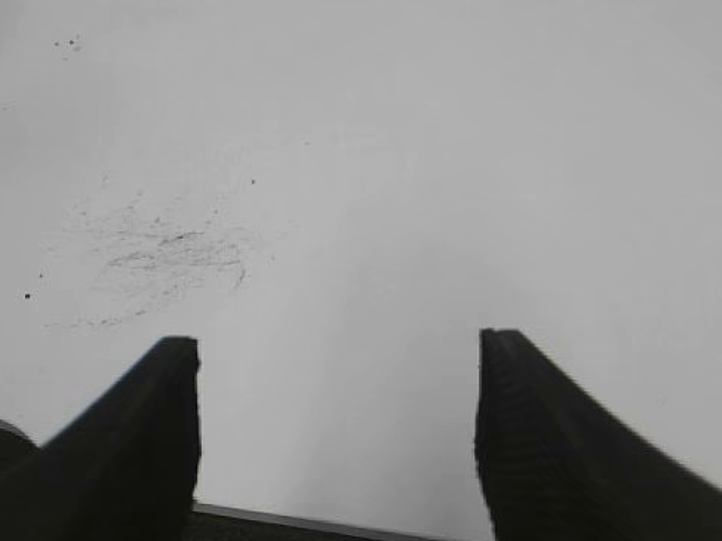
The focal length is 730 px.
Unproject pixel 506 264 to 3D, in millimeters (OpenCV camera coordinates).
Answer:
(83, -4, 419)

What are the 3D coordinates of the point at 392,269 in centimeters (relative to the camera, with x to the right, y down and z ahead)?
(1.8, -0.1, 41.2)

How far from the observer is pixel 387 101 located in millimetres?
480

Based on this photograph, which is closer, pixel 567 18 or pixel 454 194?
pixel 454 194

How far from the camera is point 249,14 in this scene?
517 millimetres

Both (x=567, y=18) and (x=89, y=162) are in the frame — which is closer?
(x=89, y=162)

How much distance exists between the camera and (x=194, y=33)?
0.502 metres

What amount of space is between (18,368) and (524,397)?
32.9cm

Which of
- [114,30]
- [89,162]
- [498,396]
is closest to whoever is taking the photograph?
[498,396]

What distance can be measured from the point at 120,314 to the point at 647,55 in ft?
1.315

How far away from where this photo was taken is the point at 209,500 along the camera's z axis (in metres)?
0.338

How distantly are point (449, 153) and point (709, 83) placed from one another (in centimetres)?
20.1

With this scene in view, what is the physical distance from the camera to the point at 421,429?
36.3cm

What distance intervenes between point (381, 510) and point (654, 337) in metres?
0.177

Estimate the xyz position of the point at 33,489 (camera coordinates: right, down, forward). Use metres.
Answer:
(-0.034, 0.023, 0.076)

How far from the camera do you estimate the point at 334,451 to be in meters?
0.354

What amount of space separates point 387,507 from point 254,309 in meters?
0.123

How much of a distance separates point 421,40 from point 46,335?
317mm

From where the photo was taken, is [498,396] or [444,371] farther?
[444,371]

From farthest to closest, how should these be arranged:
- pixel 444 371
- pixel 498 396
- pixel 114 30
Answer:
1. pixel 114 30
2. pixel 444 371
3. pixel 498 396

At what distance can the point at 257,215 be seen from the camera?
0.425m

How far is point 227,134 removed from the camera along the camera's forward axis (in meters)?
0.457

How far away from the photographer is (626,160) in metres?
0.467
